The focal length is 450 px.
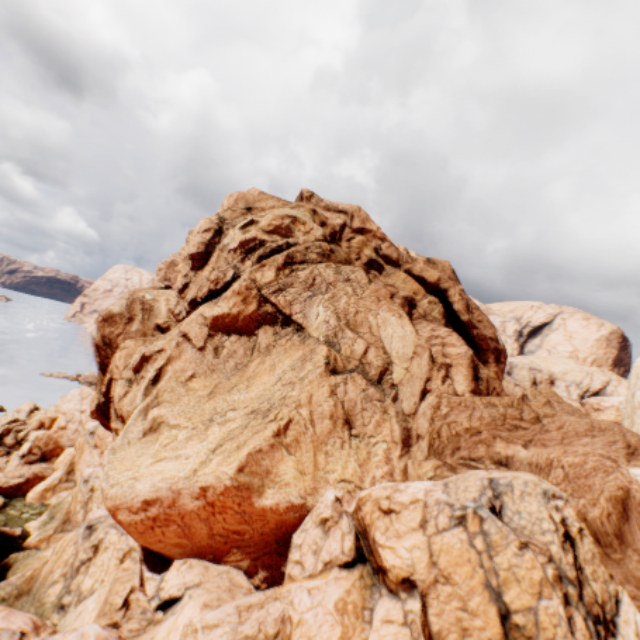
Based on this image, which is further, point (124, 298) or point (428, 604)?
point (124, 298)

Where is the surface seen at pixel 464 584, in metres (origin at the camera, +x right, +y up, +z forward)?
(5.86, -10.73, 19.27)

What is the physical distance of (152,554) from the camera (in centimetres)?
2563

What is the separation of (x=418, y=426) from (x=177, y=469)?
15.2 metres

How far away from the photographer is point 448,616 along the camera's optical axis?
743 inches

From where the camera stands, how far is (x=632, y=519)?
818 inches

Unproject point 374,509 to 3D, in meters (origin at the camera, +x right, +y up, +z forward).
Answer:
(2.54, -8.92, 21.95)

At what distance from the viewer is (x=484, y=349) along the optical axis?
4146 centimetres

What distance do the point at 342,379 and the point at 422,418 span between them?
6613mm

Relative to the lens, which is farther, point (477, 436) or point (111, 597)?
point (477, 436)

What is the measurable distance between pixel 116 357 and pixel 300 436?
16574 mm

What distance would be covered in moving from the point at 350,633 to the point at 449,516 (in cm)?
619

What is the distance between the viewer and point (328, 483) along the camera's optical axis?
25239 millimetres

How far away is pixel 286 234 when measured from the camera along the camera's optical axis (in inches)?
1323

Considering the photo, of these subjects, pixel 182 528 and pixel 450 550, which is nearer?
pixel 450 550

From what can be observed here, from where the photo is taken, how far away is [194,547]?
24577 millimetres

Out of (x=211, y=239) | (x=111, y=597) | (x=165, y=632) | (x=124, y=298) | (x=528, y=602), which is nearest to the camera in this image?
(x=528, y=602)

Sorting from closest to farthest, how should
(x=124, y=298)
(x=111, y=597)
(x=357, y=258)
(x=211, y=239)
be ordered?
(x=111, y=597) < (x=211, y=239) < (x=357, y=258) < (x=124, y=298)

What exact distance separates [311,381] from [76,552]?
1652 centimetres

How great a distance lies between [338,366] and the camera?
28.9 meters

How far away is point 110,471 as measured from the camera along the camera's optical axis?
24760 millimetres

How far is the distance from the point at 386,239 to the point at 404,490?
906 inches

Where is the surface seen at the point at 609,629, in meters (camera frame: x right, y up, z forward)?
(11.66, -12.45, 19.46)
